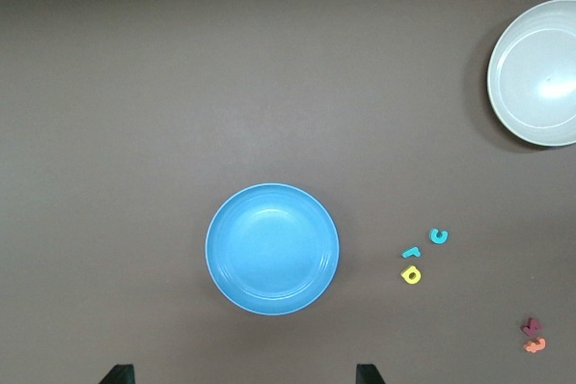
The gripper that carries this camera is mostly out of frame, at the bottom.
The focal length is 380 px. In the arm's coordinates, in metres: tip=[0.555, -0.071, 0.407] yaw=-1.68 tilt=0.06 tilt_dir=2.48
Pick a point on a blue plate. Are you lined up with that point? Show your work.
Blue plate: at (272, 236)
Spot straight below the gripper: (272, 235)
Error right in the image ≈ 0.001 m
Error up in the image ≈ -0.003 m
Image right, in the arm's axes = (cos(yaw), sin(yaw)) = (cos(-1.68), sin(-1.68)) = (-0.109, -0.994)
Image up, in the arm's axes = (-sin(yaw), cos(yaw)) = (0.994, -0.109)
Move = error right · image right + error up · image up = 0.001 · (-0.109, -0.994) + (-0.003) · (0.994, -0.109) = (-0.003, -0.001) m
New position = tip + move = (0.555, -0.071) + (-0.003, -0.001) = (0.552, -0.072) m
Length of the move = √((-0.003)² + (-0.001)²) = 0.003 m
Lined up (within 0.02 m)? 0.003 < 0.02, so yes
